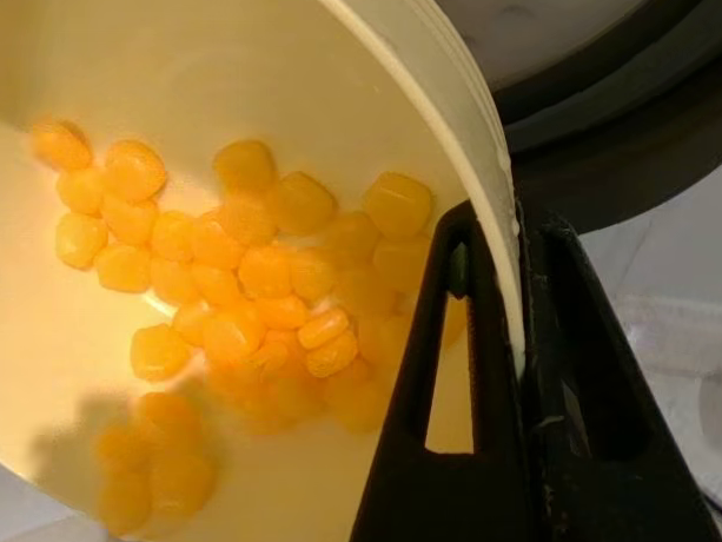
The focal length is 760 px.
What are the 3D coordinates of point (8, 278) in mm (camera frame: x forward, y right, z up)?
(200, -88, -2)

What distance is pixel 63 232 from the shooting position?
0.21 metres

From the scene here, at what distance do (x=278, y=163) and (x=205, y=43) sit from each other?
3.3 cm

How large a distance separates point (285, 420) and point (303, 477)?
0.02 metres

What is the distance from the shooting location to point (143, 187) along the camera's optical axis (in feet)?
0.65

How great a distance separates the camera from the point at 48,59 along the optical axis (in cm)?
17.8

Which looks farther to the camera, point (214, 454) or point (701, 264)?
point (701, 264)

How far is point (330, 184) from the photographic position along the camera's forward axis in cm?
18.3

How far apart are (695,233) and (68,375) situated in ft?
1.01

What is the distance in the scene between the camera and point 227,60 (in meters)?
0.17

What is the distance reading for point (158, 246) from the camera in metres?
0.20

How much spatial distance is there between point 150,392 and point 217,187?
59 millimetres

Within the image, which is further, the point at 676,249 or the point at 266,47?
the point at 676,249

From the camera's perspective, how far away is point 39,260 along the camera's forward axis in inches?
8.06

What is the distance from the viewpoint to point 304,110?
17.6cm

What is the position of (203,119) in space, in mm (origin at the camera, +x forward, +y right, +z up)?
(188, -38, 37)
